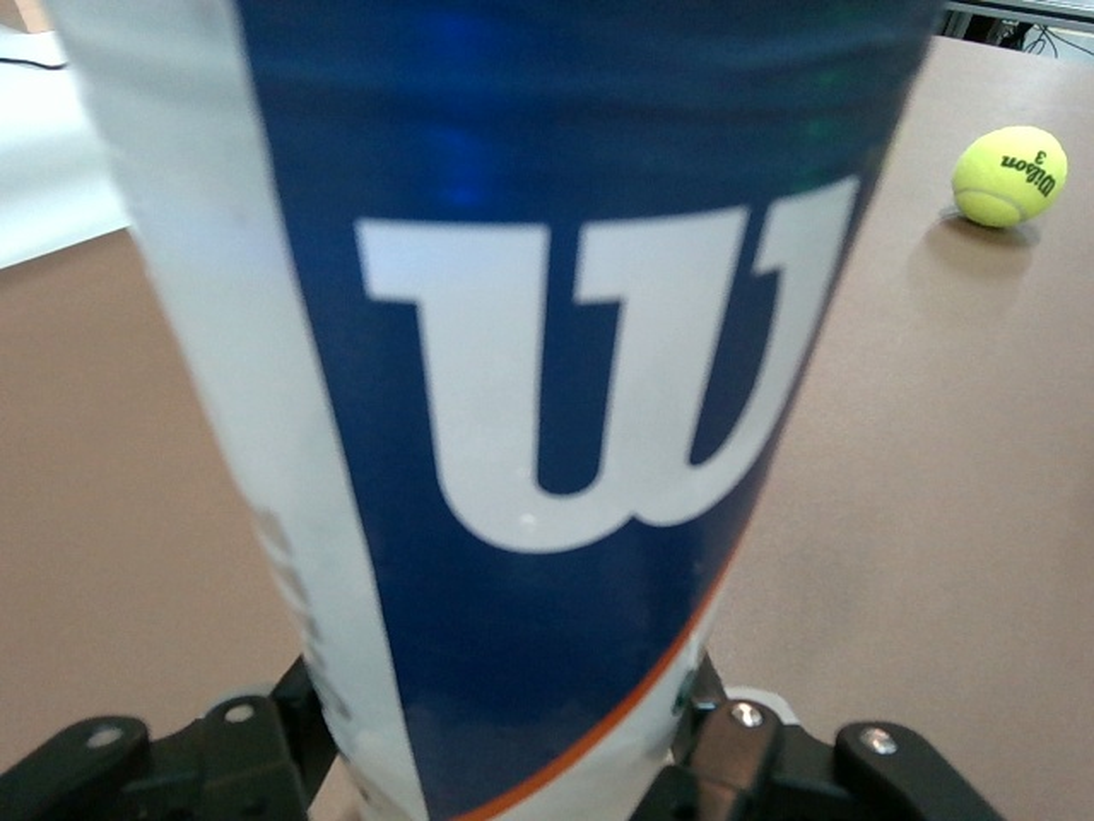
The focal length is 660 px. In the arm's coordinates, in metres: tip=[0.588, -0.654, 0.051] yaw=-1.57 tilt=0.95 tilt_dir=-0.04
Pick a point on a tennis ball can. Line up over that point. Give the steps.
Tennis ball can: at (496, 260)
Spot straight below the gripper: (510, 750)
Gap right in the picture ≈ 0.000 m
Gap up in the picture ≈ -0.033 m, ignoring height (the point only appears above the landing spot because of the viewpoint)
Picture right, in the arm's axes = (cos(yaw), sin(yaw)) = (cos(-1.57), sin(-1.57)) = (0.001, -1.000)
Picture up, in the arm's axes = (-sin(yaw), cos(yaw)) = (1.000, 0.001)
Move = gap right · picture right + gap up · picture up = 0.000 · (0.001, -1.000) + (-0.033) · (1.000, 0.001) = (-0.033, 0.000) m
New position = tip + move = (0.588, -0.654) + (-0.033, 0.000) = (0.555, -0.654) m
Length of the move = √((-0.033)² + 0.000²) = 0.033 m
Lined up before the move (within 0.02 m)? 0.033 ≥ 0.02, so no
